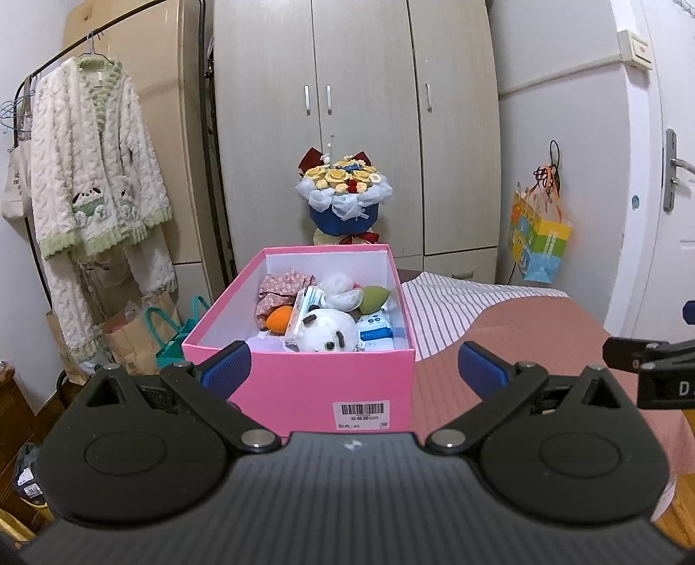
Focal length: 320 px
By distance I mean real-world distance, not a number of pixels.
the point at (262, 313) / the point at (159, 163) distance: 994 mm
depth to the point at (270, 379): 257 mm
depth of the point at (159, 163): 1067 mm
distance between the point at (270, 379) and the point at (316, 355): 50 mm
